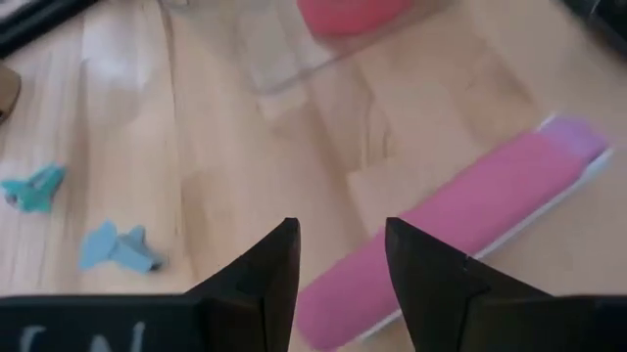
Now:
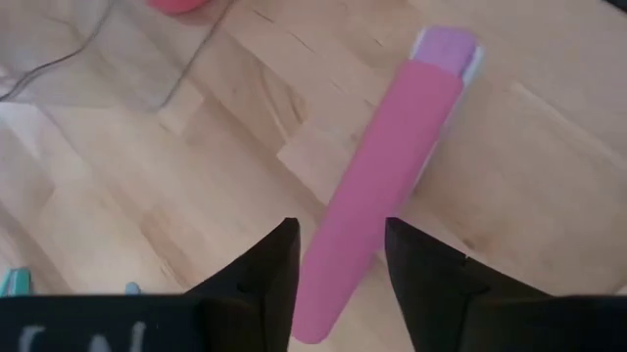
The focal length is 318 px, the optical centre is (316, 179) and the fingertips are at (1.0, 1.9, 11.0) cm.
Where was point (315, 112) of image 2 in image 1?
[403, 154]
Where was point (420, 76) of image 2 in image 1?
[540, 147]
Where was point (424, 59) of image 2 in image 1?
[549, 136]
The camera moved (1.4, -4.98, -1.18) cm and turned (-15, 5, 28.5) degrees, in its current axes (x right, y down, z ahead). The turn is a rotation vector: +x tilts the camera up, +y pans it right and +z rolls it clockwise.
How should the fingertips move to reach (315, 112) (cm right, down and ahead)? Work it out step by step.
Same point in image 1: (403, 154)
Lens distortion: small
Without the rotation = (403, 154) rotated by (15, -5, -28.5) degrees = (335, 36)
Disparity in y = 36 - 112 = -76 px
Pixels from centre = 36 - 179 = -143 px
Depth = (focal length · move down - pixels from centre · move ahead) / disparity = (318 · (-4.98) - (-143) · (-1.18)) / (-76) = (-1583.64 - 168.74) / (-76) = -1752.38 / (-76) = 23.1 cm
Right of the camera = (x - centre x) · depth / focal length = (315 - 316) · 23.1 / 318 = -0.1 cm
Down from the camera = (y - centre y) · depth / focal length = (112 - 179) · 23.1 / 318 = -4.9 cm
Offset = (right, down, depth) - fingertips = (-0.1, -4.9, 23.1) - (1.0, 1.9, 11.0) = (-1.1, -6.8, 12.1) cm
Would the fingertips close on that exact spot? no
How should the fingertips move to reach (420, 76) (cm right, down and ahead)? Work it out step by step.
Same point in image 1: (540, 147)
Lens distortion: small
Without the rotation = (540, 147) rotated by (15, -5, -28.5) degrees = (458, -39)
Disparity in y = -39 - 76 = -115 px
Pixels from centre = -39 - 179 = -218 px
Depth = (focal length · move down - pixels from centre · move ahead) / disparity = (318 · (-4.98) - (-218) · (-1.18)) / (-115) = (-1583.64 - 257.24) / (-115) = -1840.88 / (-115) = 16.0 cm
Right of the camera = (x - centre x) · depth / focal length = (420 - 316) · 16.0 / 318 = 5.2 cm
Down from the camera = (y - centre y) · depth / focal length = (76 - 179) · 16.0 / 318 = -5.2 cm
Offset = (right, down, depth) - fingertips = (5.2, -5.2, 16.0) - (1.0, 1.9, 11.0) = (4.2, -7.1, 5.0) cm
Would the fingertips close on that exact spot? no
